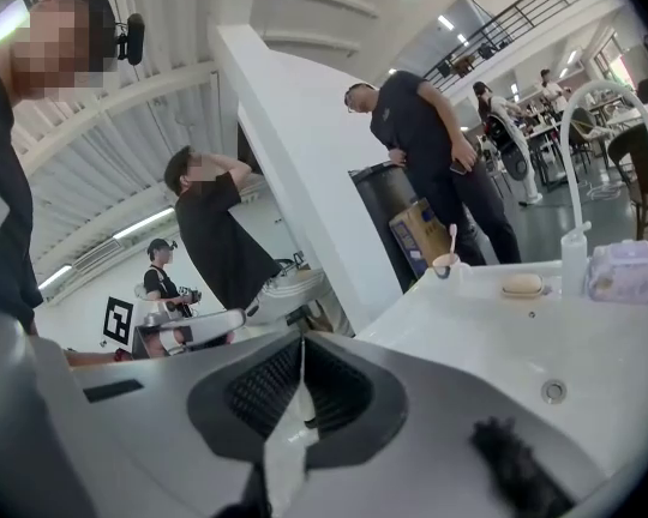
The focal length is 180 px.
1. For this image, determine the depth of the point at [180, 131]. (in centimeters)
Approx. 140.7 cm
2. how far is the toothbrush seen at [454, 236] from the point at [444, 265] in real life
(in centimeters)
Approx. 10.0 cm
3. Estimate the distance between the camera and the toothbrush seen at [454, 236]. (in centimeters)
Approx. 47.6 cm
